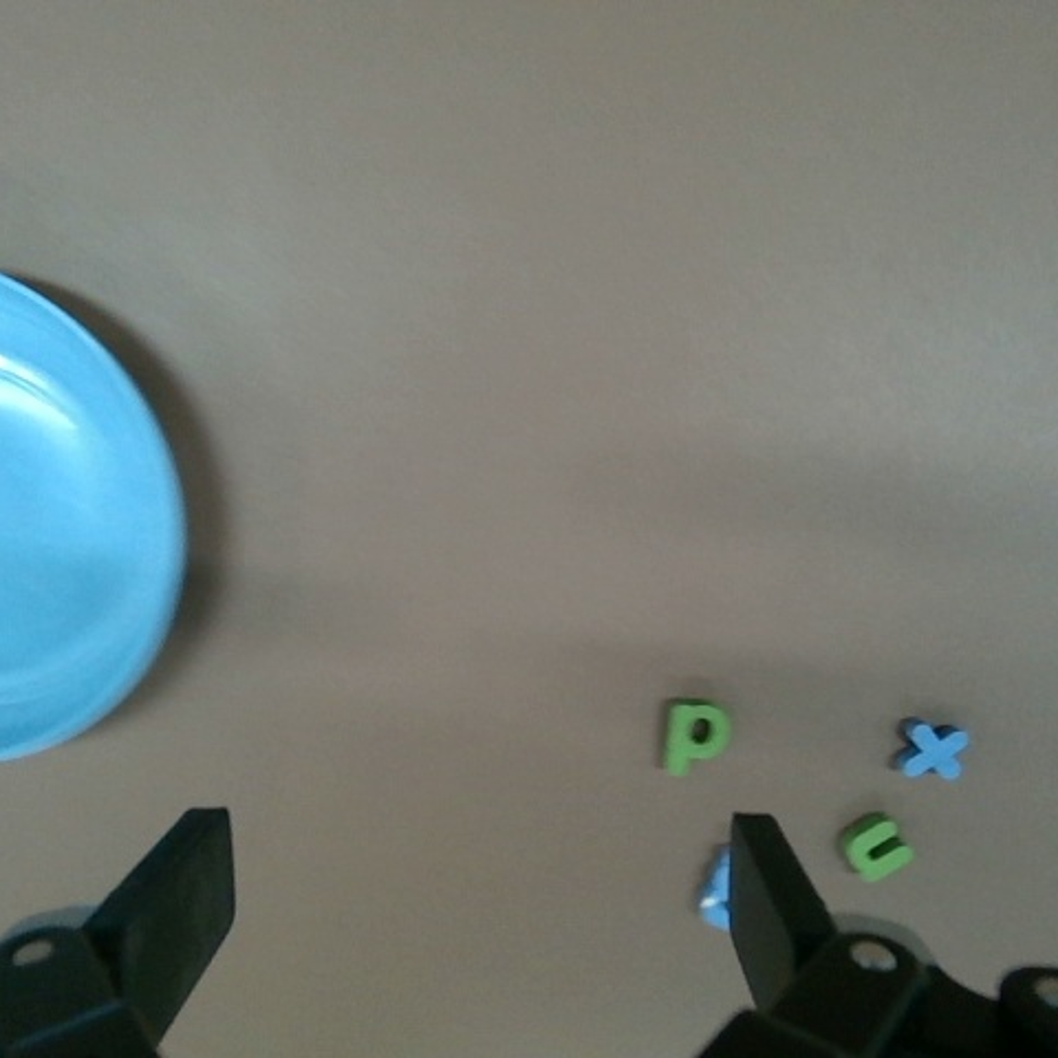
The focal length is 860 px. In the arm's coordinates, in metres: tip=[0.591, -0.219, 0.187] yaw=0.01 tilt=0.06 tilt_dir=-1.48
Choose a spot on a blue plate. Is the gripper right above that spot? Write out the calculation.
Blue plate: pixel (5, 512)
Where the gripper would land: (507, 622)
Gap right in the image ≈ -0.199 m
Gap up in the image ≈ 0.050 m
Image right, in the arm's axes = (cos(yaw), sin(yaw)) = (cos(0.01), sin(0.01)) = (1.000, 0.010)
Image up, in the arm's axes = (-sin(yaw), cos(yaw)) = (-0.010, 1.000)
Move = gap right × image right + gap up × image up = -0.199 × (1.000, 0.010) + 0.050 × (-0.010, 1.000) = (-0.200, 0.048) m
New position = tip + move = (0.591, -0.219) + (-0.200, 0.048) = (0.391, -0.171) m
Distance to move = √((-0.200)² + 0.048²) = 0.206 m
Lined up (within 0.02 m)? 0.206 ≥ 0.02, so no
